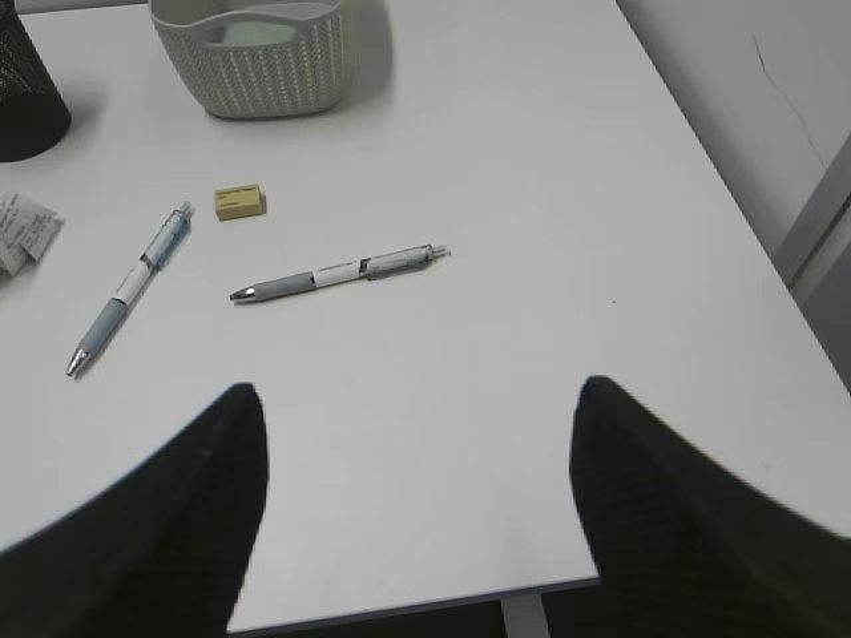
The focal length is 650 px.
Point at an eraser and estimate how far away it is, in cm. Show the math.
Location: (237, 202)
Edge pixels: (216, 206), (263, 198)
Size in pixels = sqrt((263 - 216)^2 + (206 - 198)^2) = 48 px
Physical size: about 3.3 cm
Distance from the camera = focal length * physical size / size in pixels = 650 * 3.3 / 48 = 44.7 cm
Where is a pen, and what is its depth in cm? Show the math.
Location: (176, 226)
Edge pixels: (71, 375), (191, 206)
Size in pixels = sqrt((191 - 71)^2 + (375 - 206)^2) = 207 px
Physical size: about 14.5 cm
Distance from the camera = focal length * physical size / size in pixels = 650 * 14.5 / 207 = 45.5 cm
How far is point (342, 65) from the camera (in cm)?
51.2
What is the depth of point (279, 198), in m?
0.479
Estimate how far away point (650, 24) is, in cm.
62.4
